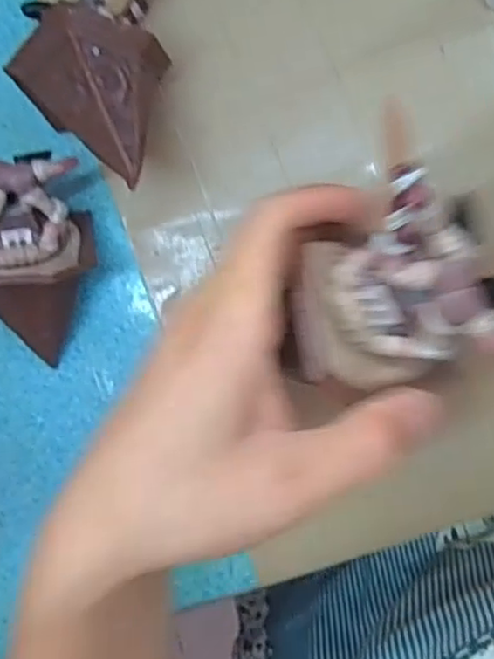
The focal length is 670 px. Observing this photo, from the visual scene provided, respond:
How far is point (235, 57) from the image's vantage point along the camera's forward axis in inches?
12.34

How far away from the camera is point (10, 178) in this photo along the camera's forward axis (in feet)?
0.970

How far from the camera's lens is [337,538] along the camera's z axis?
1.133 feet

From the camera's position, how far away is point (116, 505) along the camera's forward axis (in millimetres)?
211

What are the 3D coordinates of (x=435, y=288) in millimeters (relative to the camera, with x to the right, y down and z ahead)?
(54, -12, 187)

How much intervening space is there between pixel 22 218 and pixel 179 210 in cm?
7.2

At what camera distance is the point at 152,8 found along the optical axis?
31.9 cm

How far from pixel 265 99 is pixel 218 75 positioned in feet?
0.088

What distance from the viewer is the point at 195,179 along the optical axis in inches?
12.86

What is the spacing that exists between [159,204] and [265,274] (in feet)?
0.473

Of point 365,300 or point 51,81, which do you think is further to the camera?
point 51,81

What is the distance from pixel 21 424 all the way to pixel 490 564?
0.244m

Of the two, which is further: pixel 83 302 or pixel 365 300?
pixel 83 302

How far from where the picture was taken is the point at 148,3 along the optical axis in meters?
0.319

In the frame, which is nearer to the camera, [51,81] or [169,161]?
[51,81]

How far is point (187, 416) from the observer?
0.658 feet

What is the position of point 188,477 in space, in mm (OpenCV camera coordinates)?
(-16, 42, 197)

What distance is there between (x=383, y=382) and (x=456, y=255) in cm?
5.1

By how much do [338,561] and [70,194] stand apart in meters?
0.229

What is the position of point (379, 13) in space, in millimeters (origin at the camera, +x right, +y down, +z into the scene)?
(60, -144, 294)

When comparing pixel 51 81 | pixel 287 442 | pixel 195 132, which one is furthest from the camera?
pixel 195 132

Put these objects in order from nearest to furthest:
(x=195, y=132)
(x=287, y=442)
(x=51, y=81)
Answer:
1. (x=287, y=442)
2. (x=51, y=81)
3. (x=195, y=132)

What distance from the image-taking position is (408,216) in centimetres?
18.5
